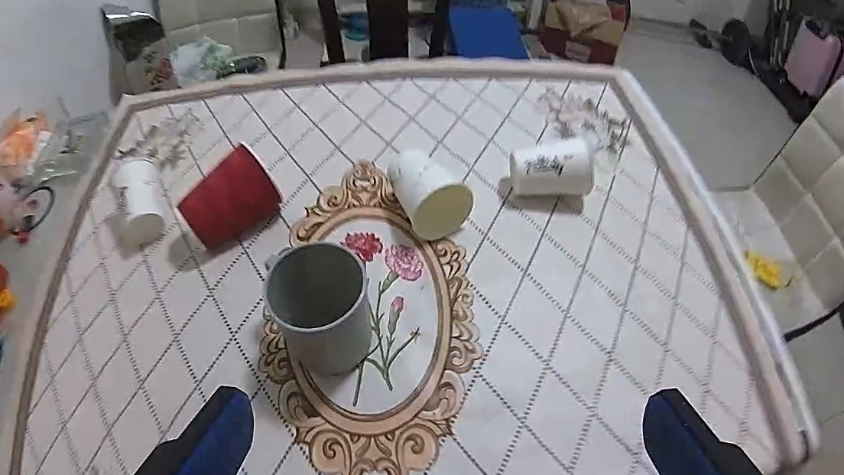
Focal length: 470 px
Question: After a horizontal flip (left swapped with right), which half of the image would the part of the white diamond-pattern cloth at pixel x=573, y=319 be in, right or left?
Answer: left

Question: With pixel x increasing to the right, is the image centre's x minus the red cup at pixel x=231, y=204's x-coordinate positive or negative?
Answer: positive

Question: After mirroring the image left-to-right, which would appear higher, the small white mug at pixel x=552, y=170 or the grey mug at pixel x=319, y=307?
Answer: the small white mug

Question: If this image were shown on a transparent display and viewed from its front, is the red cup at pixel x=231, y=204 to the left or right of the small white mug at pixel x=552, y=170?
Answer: left

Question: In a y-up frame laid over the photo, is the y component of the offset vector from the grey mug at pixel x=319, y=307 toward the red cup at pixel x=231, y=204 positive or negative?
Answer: positive

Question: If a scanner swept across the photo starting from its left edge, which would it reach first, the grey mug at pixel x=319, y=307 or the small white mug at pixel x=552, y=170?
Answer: the grey mug

